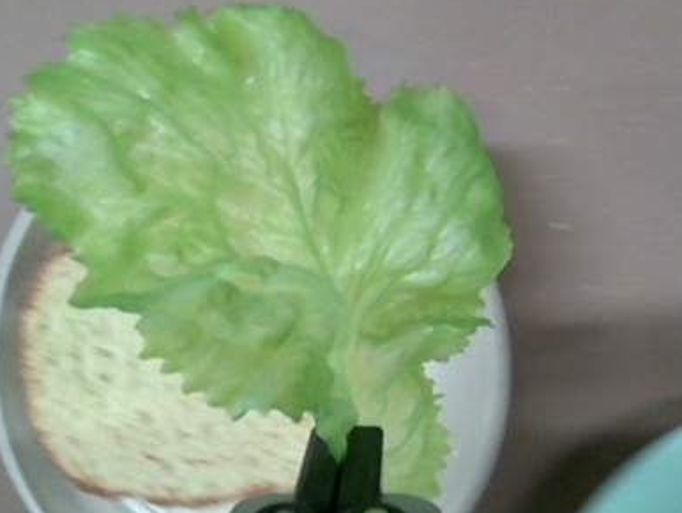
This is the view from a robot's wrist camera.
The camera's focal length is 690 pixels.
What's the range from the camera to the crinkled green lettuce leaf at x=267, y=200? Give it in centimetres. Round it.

14 centimetres

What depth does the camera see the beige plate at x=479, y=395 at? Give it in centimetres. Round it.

24 centimetres

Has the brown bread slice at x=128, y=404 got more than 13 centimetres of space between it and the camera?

yes

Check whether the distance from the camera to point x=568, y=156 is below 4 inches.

no

